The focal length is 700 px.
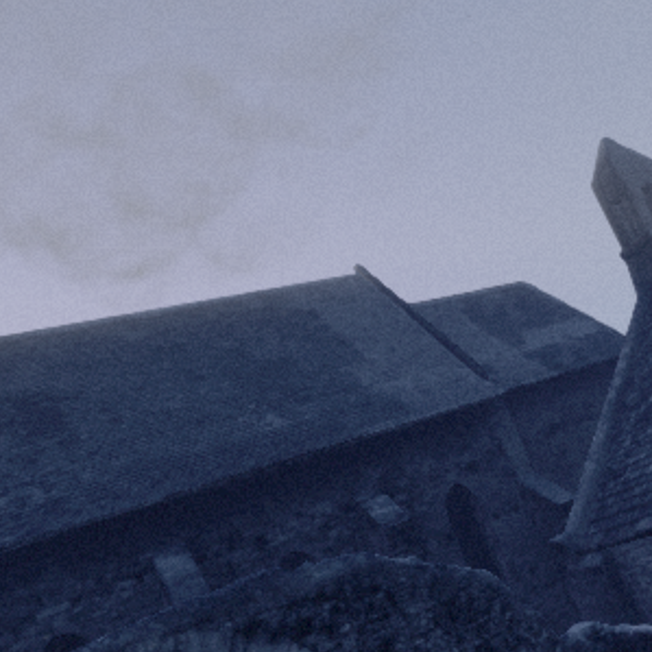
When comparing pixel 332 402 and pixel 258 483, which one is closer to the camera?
pixel 258 483

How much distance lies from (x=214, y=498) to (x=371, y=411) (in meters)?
4.29

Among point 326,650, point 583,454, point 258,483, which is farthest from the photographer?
point 583,454

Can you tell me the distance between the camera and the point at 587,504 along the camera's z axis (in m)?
15.2

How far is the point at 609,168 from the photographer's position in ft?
63.3

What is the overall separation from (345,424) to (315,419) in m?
0.74

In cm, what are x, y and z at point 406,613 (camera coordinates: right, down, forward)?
(126, 447, 1042)

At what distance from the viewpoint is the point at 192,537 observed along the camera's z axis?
14.7 m

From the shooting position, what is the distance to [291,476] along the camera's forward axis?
15.7 metres

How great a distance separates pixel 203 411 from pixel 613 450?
980cm

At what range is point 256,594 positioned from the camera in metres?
10.2

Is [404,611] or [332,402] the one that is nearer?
[404,611]

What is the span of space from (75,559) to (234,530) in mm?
2891

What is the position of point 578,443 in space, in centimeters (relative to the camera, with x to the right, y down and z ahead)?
(718, 337, 1863)

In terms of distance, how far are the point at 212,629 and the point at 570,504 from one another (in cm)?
949

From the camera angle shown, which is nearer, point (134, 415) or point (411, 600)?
point (411, 600)

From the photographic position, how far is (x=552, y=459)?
59.6 feet

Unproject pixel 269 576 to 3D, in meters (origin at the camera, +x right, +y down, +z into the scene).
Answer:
(-0.78, 3.73, 10.40)

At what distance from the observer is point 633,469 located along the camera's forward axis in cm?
1435

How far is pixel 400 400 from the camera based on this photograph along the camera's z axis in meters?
17.6

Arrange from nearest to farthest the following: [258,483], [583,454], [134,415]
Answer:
[258,483] < [134,415] < [583,454]

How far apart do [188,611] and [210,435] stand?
6611 millimetres

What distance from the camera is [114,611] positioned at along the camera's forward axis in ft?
45.0
